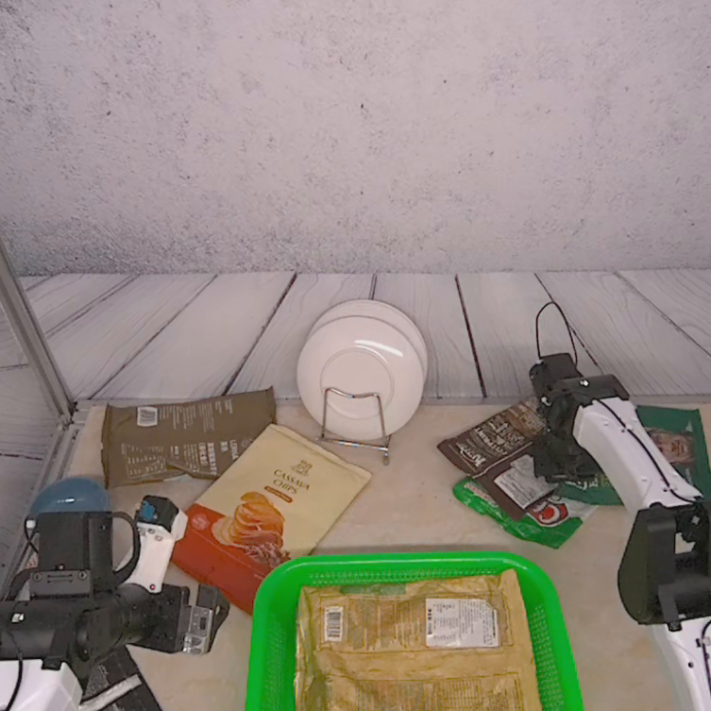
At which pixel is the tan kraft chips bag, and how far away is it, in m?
(431, 662), 0.886 m
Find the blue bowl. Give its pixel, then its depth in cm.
(72, 497), 106.6 cm
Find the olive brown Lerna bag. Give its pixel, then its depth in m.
(188, 437), 1.171 m
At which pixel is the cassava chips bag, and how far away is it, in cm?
(279, 496), 107.9 cm
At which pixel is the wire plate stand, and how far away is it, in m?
(385, 446), 1.144 m
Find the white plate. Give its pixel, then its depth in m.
(362, 370), 1.087 m
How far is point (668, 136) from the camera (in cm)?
92.7
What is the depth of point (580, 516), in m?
1.07
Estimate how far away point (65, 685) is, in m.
0.51
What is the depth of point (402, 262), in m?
1.06
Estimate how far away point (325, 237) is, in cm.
103.5
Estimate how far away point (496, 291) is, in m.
1.10
